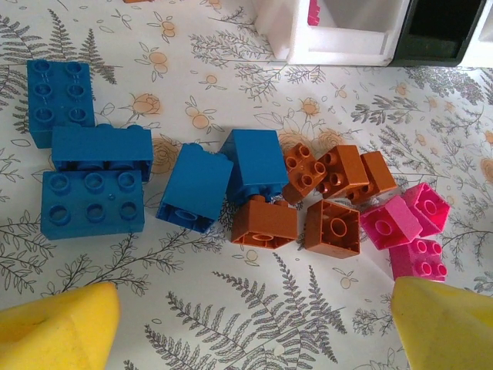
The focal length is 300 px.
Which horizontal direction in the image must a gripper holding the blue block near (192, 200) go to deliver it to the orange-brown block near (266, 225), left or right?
Right.
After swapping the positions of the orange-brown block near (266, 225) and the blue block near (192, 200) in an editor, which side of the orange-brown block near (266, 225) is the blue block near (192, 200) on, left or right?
Right.
